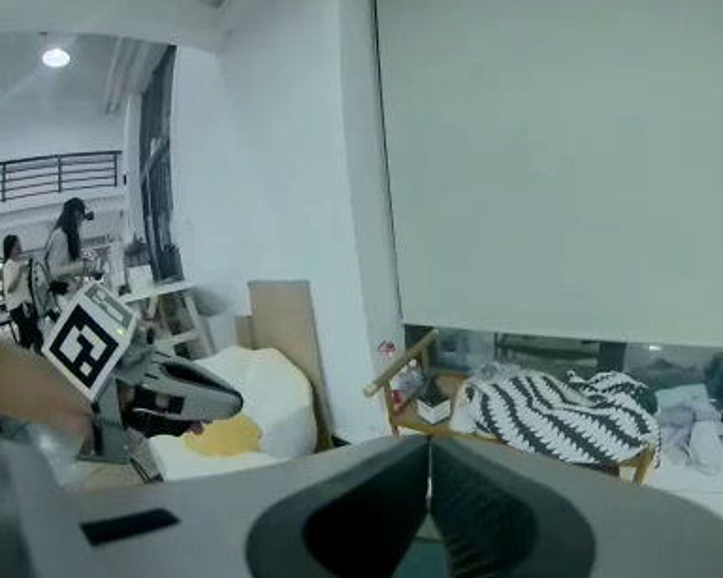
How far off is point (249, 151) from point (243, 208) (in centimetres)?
33.2

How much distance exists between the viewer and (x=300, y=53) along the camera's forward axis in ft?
3.86

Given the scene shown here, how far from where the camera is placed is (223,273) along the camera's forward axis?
6.909 feet

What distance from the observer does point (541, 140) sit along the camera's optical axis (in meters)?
0.76

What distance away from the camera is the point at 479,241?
3.279 feet

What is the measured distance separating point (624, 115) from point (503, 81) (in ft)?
1.43

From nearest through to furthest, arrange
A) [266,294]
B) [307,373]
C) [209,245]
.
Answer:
[307,373]
[266,294]
[209,245]

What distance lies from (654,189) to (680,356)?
955mm

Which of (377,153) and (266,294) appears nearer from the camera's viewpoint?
(377,153)

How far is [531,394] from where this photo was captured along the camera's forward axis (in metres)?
0.63

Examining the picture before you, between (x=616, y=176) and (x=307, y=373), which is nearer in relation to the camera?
(x=616, y=176)

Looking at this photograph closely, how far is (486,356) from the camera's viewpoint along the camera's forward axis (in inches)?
62.85

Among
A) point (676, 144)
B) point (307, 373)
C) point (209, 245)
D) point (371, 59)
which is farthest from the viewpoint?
point (209, 245)

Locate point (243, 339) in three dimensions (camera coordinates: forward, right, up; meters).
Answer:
(1.998, -0.834, -0.348)

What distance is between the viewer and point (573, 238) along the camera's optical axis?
760 mm

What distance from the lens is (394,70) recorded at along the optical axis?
109.2 centimetres

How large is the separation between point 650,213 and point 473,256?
2.114 ft

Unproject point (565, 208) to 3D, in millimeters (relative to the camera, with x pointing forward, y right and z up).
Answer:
(758, 657, 281)

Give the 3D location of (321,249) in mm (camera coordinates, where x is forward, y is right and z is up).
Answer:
(1295, -183, 176)

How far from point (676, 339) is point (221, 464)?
76.04 inches

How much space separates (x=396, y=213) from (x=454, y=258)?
0.34 meters

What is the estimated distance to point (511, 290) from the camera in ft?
3.11

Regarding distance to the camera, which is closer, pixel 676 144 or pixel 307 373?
pixel 676 144
